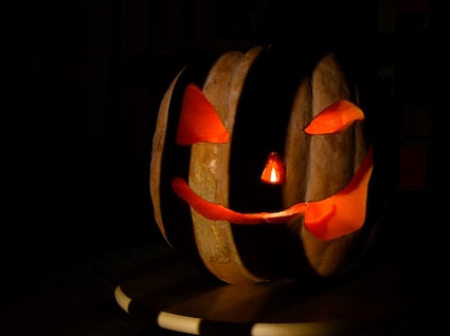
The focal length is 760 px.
| width (the carved pumpkin at column 273, row 164) | 275 mm |
| the pumpkin's left eye cutout at column 199, row 119 width across | 67 mm |
| Distance (the carved pumpkin at column 273, row 164, the pumpkin's left eye cutout at column 199, row 119) | 100 mm |
